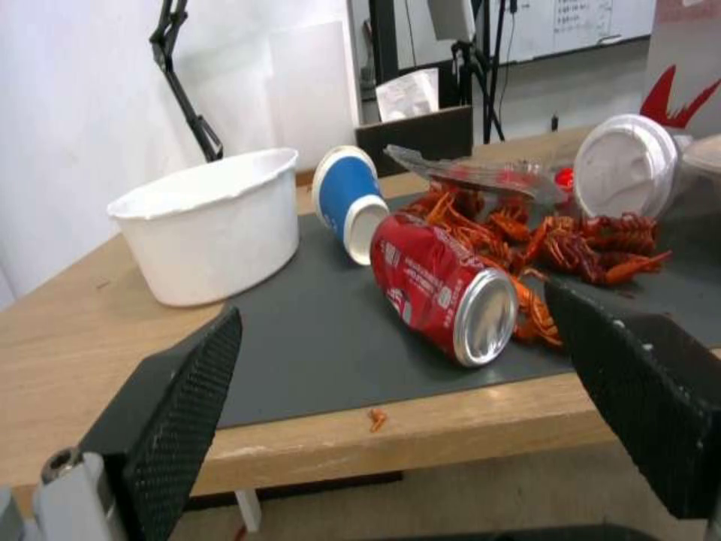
So which is further, the point at (x=39, y=304) or the point at (x=488, y=196)?
the point at (x=39, y=304)
Check: the point at (x=420, y=147) nearer than 15 in to camera?
no
Distance from camera: which is greater, the point at (x=429, y=277) or the point at (x=213, y=90)?
the point at (x=213, y=90)
Give the 3D distance separating the point at (x=39, y=304) and the point at (x=615, y=368).
25.8 in
i need the depth for the point at (x=615, y=368)
3.4 in
The point at (x=248, y=222) closer than 7 in to the lens?
no
